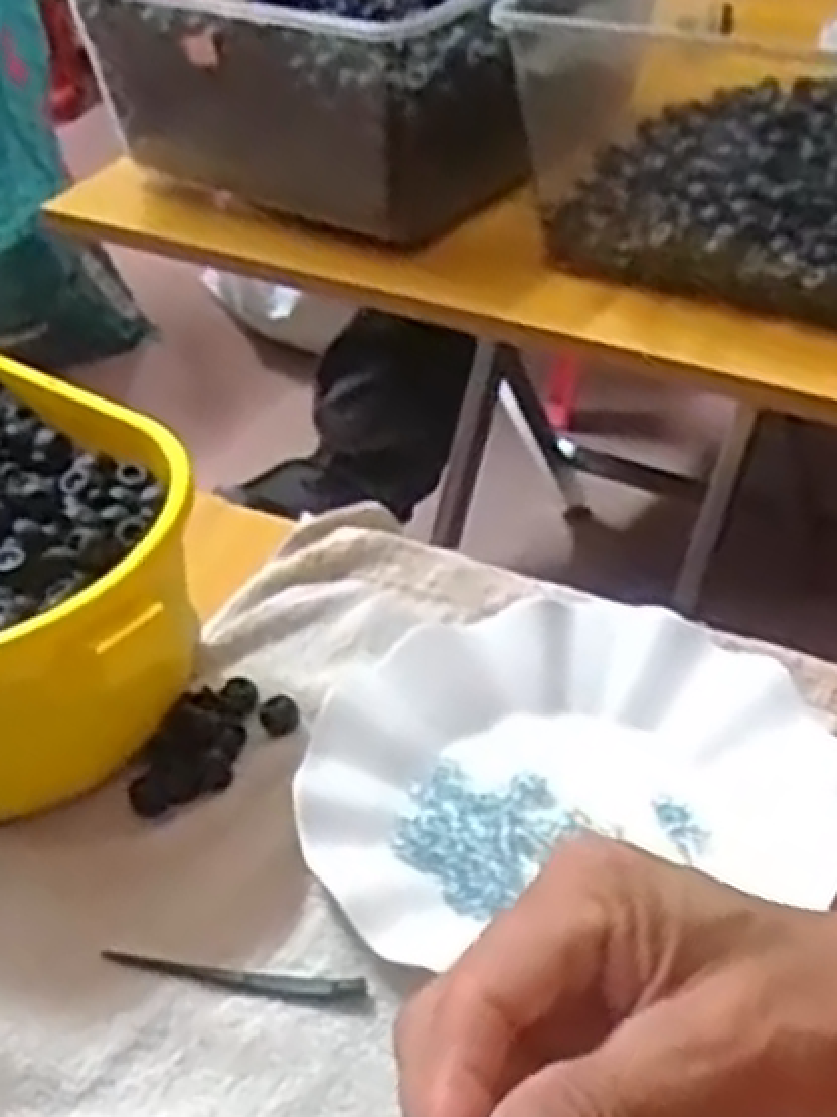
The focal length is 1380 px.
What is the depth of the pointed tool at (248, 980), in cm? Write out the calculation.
Edge pixels: (105, 962), (368, 990)
True size across the line of sight ≈ 8.8 cm
Apparent size = sqrt((368 - 105)^2 + (990 - 962)^2) = 264 px
Distance = focal length * true size / apparent size = 1380 * 8.8 / 264 = 46.0 cm
